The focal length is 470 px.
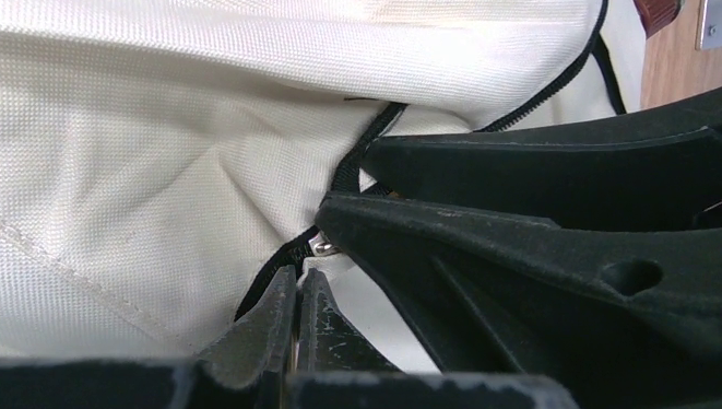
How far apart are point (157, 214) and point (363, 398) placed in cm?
11.9

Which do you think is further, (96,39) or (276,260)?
(276,260)

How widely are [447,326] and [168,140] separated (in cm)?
9.3

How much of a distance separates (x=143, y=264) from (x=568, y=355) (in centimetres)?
11.1

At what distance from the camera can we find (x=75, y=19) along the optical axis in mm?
100

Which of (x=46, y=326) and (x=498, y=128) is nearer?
(x=46, y=326)

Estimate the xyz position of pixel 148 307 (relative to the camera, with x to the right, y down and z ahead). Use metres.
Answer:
(-0.062, 0.030, 0.132)

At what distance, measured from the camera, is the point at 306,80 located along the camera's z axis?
12.9 cm

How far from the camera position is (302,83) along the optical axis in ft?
0.426

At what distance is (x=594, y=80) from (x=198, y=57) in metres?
0.203

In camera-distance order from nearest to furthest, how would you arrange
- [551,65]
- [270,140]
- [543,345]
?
[543,345] → [270,140] → [551,65]

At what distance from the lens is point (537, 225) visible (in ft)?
0.341

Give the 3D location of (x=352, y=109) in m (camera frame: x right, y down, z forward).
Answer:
(-0.003, -0.031, 0.158)

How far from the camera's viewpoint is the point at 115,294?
0.125 metres

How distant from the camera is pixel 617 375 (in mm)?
94

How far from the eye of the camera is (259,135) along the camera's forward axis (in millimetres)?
149

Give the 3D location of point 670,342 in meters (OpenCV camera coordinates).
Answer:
(0.054, 0.025, 0.086)

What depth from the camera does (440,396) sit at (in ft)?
0.107

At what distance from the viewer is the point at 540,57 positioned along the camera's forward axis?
0.557 ft

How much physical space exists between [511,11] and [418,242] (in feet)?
0.318

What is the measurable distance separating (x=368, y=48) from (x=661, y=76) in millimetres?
308

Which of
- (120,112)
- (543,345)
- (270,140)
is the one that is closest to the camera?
(543,345)

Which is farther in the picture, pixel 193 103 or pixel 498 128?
pixel 498 128
